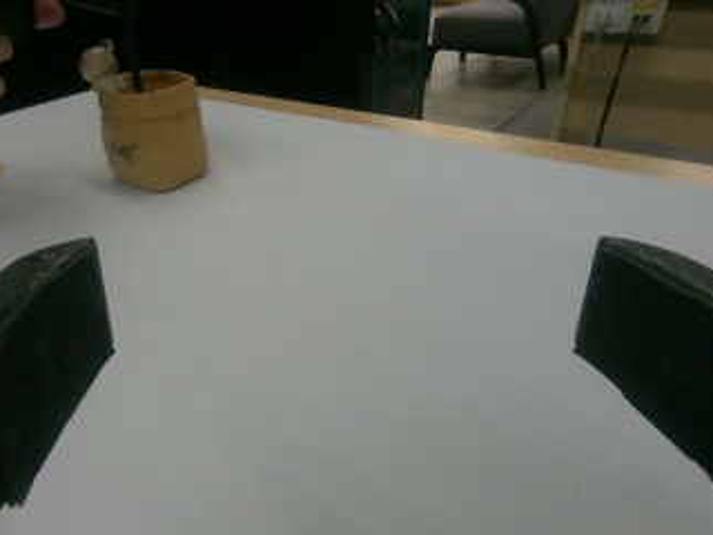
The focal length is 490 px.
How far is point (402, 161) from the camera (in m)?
0.41
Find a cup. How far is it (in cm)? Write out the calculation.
Location: (154, 130)
Opposite edges: (103, 139), (202, 122)
Apparent size = √((202 - 103)² + (139 - 122)²) = 100 px
Physical size ≈ 7.8 cm
Distance from the camera = focal length × physical size / apparent size = 490 × 7.8 / 100 = 38.2 cm
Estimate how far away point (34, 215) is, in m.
0.36
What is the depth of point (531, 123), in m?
2.50
